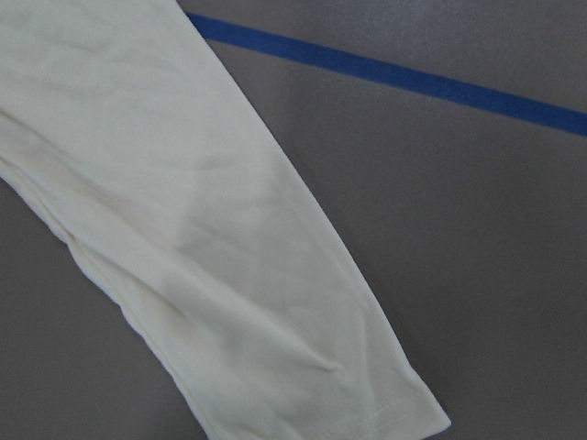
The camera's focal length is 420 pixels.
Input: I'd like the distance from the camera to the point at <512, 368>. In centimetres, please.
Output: about 19.4 cm
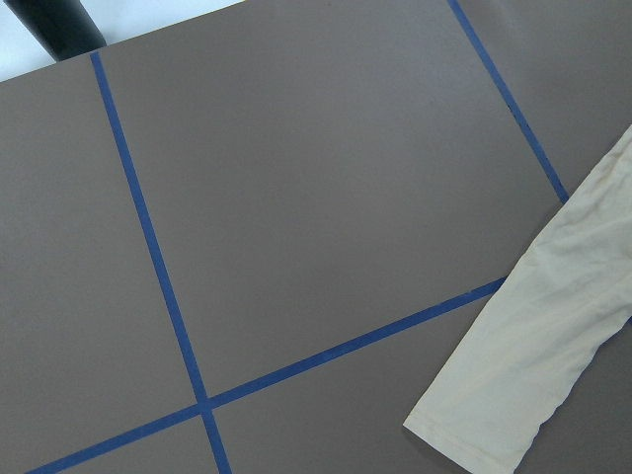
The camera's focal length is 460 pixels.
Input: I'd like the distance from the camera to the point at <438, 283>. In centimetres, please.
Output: about 43.7 cm
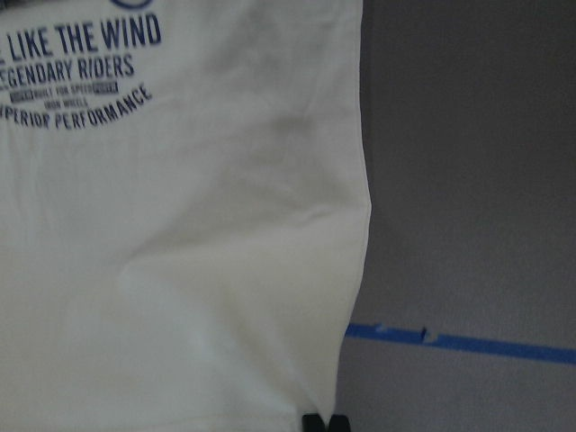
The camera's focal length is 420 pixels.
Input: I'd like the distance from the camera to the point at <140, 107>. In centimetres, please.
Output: about 26.8 cm
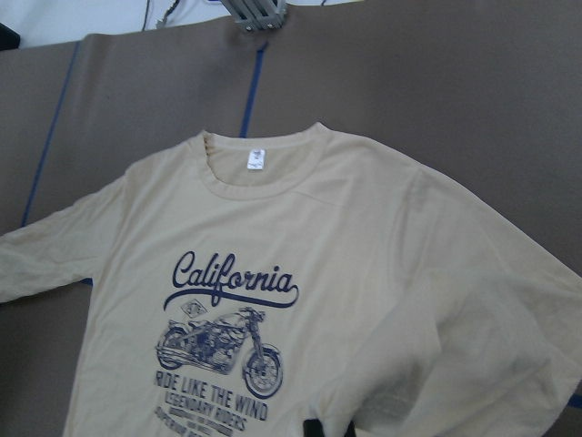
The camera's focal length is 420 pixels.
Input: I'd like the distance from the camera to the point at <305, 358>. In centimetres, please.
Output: about 43.2 cm
